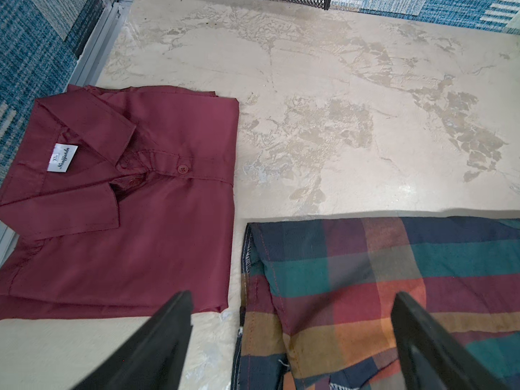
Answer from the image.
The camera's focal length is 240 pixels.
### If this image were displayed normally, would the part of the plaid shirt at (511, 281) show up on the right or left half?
Right.

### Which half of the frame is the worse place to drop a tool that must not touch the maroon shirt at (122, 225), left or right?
Left.

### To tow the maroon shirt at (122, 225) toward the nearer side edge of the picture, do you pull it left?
Yes.

